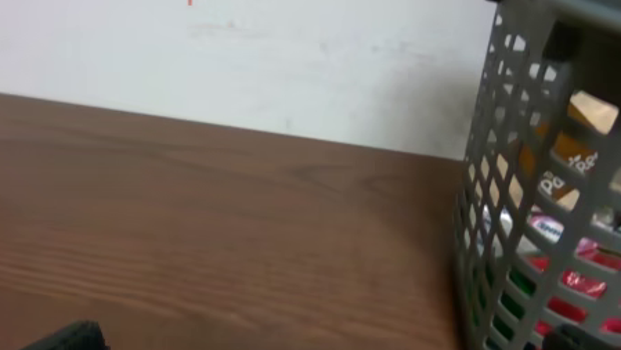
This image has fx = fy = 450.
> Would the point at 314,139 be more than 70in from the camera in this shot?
Nope.
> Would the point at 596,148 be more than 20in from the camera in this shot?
Nope.
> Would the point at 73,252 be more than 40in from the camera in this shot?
Nope.
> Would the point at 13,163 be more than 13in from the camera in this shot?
Yep.
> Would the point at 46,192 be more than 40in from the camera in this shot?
Nope.
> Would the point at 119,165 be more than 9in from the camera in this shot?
Yep.
